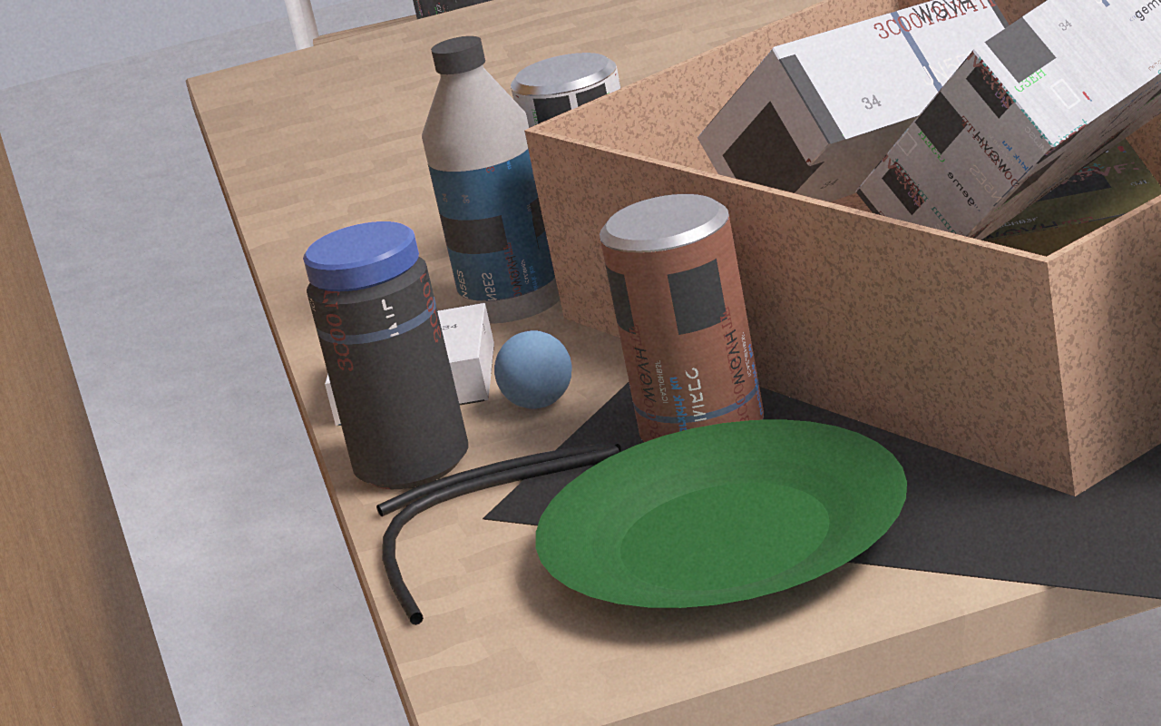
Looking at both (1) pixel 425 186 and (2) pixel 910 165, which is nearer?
(2) pixel 910 165

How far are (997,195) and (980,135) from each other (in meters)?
0.032

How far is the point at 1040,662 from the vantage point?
261.0cm

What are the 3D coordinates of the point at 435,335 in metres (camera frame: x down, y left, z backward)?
(-0.014, 0.075, -1.235)

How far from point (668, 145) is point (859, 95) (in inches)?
6.05

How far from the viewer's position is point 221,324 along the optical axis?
3.980 metres

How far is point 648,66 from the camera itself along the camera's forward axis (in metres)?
1.835

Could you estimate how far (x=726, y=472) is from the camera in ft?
3.889

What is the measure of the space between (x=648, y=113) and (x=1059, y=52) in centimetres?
36.3

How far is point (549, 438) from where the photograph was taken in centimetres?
127.7

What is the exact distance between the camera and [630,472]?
1190 mm

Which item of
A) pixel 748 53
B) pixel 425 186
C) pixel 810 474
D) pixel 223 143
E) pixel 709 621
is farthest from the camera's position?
pixel 223 143

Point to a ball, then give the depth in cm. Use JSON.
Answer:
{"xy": [532, 369], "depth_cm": 128.8}

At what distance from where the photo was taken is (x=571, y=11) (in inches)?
79.27

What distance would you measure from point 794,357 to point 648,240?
0.121 meters

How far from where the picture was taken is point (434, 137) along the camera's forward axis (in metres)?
1.396

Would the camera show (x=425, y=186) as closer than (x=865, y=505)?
No

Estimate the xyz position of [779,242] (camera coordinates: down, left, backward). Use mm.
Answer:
(-61, -102, -1217)
